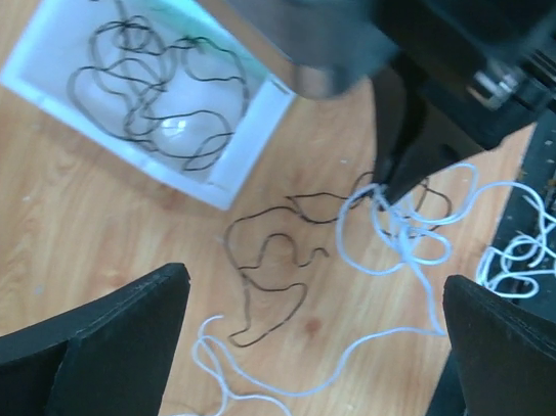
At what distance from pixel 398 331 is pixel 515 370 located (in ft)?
0.938

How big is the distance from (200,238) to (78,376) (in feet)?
1.002

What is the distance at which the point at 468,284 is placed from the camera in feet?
0.411

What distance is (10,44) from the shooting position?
16.64 inches

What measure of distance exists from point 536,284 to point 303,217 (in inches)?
7.87

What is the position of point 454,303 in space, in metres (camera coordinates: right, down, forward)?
(0.054, 0.029, 0.131)

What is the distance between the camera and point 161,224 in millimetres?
395

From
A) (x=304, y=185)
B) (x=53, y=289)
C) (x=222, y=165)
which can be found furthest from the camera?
(x=53, y=289)

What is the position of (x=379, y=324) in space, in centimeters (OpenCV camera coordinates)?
(8.6, 9.9, 36.4)

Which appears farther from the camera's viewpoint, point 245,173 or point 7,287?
point 7,287

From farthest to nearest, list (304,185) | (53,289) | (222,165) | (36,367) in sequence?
(53,289) → (304,185) → (222,165) → (36,367)

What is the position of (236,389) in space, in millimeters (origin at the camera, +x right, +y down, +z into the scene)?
(-36, 157, 379)

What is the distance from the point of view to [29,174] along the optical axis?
1.360 ft

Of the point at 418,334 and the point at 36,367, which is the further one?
the point at 418,334

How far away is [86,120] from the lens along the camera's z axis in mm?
323

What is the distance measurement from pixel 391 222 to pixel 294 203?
0.084 meters

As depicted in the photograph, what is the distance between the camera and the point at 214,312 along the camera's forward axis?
1.263 feet

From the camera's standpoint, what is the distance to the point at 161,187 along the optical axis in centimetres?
39.7

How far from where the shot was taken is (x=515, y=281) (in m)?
0.352

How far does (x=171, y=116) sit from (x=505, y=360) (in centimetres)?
34.4

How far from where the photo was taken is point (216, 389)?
38.2 centimetres

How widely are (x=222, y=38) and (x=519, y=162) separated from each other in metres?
0.258

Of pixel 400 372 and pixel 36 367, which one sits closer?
pixel 36 367
